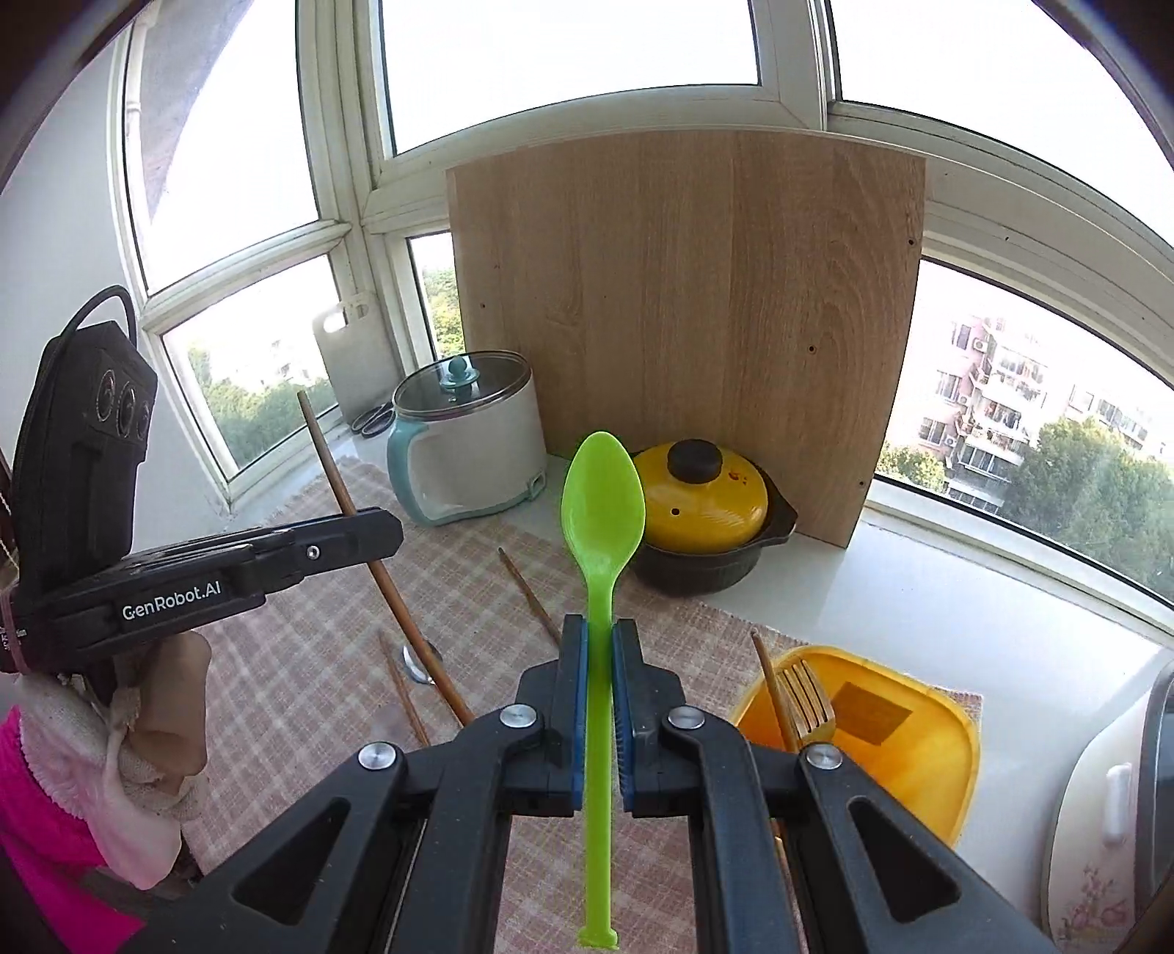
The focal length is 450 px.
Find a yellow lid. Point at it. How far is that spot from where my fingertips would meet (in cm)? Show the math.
Where the fingertips would meet: at (594, 634), depth ~ 12.9 cm
Yellow lid: at (703, 492), depth ~ 38.8 cm
Ahead = object depth - fingertip depth = 38.8 - 12.9 = 25.9 cm
Right of the fingertips ~ 9.7 cm
Down from the fingertips ~ -5.2 cm
Straight-line distance = sqrt(ahead**2 + right**2 + down**2) = sqrt(25.9**2 + 9.7**2 + (-5.2)**2) = 28.1 cm
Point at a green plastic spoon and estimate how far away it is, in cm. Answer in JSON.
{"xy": [601, 492], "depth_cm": 14.7}
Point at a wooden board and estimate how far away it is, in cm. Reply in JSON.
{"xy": [715, 286], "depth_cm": 38.5}
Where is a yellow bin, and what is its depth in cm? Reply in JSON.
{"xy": [907, 733], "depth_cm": 20.3}
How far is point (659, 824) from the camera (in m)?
0.269
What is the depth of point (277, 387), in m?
0.672
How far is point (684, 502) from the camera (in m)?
0.386
